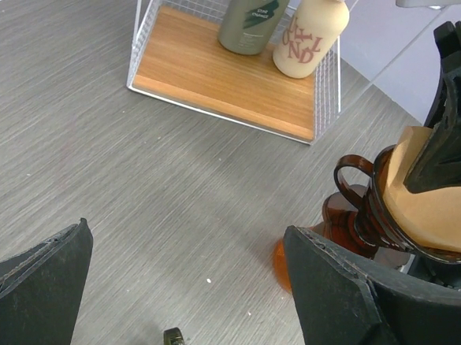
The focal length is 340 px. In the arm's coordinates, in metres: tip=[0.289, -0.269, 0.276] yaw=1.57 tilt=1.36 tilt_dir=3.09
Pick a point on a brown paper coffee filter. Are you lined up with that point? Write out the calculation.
Brown paper coffee filter: at (459, 220)
Going straight down, the gripper lands at: (136, 314)
Offset right in the picture ≈ 0.206 m
Offset up in the picture ≈ 0.038 m
Picture right, in the arm's axes = (cos(yaw), sin(yaw)) = (cos(1.57), sin(1.57)) = (0.001, 1.000)
Picture up, in the arm's axes = (-sin(yaw), cos(yaw)) = (-1.000, 0.001)
Move = offset right × picture right + offset up × picture up = 0.206 × (0.001, 1.000) + 0.038 × (-1.000, 0.001) = (-0.038, 0.206) m
Goal = tip + move = (0.289, -0.269) + (-0.038, 0.206) = (0.251, -0.063) m
Length of the move = √((-0.038)² + 0.206²) = 0.209 m
Lined up (within 0.02 m)? 0.209 ≥ 0.02, so no
